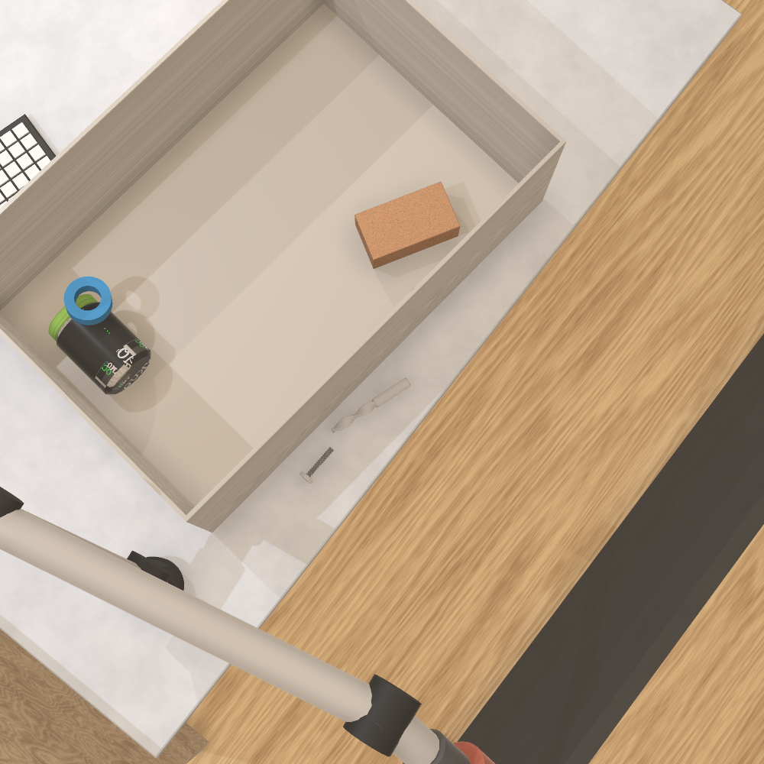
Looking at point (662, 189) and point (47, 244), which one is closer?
point (47, 244)

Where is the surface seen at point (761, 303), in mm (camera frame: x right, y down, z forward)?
(716, -148, 2428)

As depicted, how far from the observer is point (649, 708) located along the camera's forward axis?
230.2 centimetres

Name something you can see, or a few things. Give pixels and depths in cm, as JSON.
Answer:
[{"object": "box", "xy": [407, 224], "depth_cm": 161.7}]

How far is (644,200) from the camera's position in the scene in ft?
8.076

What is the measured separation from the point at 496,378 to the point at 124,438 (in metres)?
0.957

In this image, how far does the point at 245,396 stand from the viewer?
1626mm

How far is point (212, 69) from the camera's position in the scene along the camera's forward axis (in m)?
1.593

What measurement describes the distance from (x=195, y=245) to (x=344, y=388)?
0.941 ft

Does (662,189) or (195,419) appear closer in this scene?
(195,419)

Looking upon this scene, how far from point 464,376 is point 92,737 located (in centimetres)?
99.5

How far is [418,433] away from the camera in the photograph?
2385 mm

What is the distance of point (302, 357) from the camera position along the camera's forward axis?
5.364ft

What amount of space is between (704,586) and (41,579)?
31.31 inches

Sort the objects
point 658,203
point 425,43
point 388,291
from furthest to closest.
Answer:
point 658,203 > point 388,291 > point 425,43

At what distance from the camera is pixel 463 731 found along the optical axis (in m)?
2.294

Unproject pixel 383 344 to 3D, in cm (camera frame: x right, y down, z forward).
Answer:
(0.1, -4.4, 153.3)

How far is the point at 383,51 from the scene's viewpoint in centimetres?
168.2
